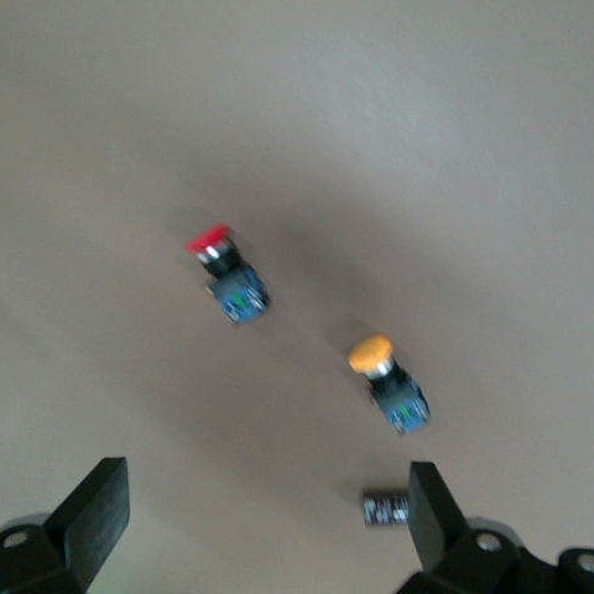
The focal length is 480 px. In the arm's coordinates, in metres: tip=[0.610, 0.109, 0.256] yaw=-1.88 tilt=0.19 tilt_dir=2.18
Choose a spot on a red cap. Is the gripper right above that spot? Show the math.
Red cap: pixel (215, 235)
Where the gripper would land: (324, 288)
Error right in the picture ≈ -0.086 m
Error up in the picture ≈ 0.048 m
Picture right, in the arm's axes = (cos(yaw), sin(yaw)) = (cos(-1.88), sin(-1.88)) = (-0.304, -0.953)
Picture up, in the arm's axes = (-sin(yaw), cos(yaw)) = (0.953, -0.304)
Move = error right * picture right + error up * picture up = -0.086 * (-0.304, -0.953) + 0.048 * (0.953, -0.304) = (0.072, 0.067) m
Target = tip + move = (0.610, 0.109) + (0.072, 0.067) = (0.682, 0.176) m
Distance to move = sqrt(0.072^2 + 0.067^2) = 0.098 m
Lined up (within 0.02 m)? 0.098 >= 0.02, so no
